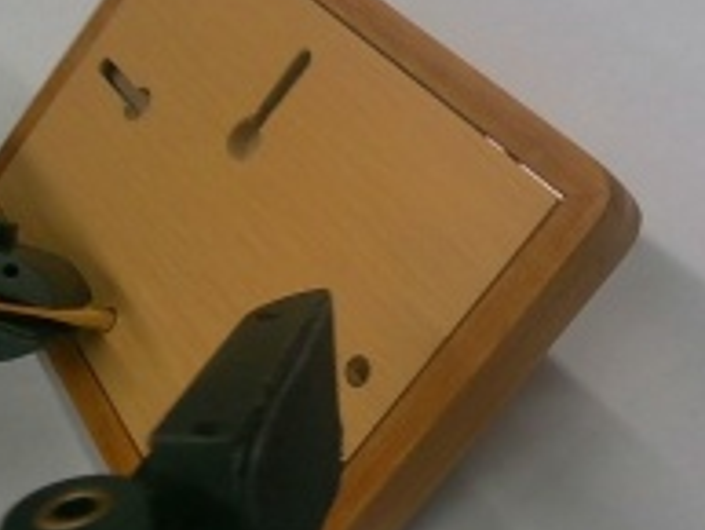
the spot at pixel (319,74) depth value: 7 inches
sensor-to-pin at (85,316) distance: 8 inches
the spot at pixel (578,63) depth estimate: 10 inches
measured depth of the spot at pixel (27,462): 9 inches
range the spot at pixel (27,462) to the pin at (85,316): 2 inches
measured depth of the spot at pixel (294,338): 3 inches
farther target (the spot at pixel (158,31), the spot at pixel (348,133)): the spot at pixel (158,31)
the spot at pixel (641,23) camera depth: 10 inches
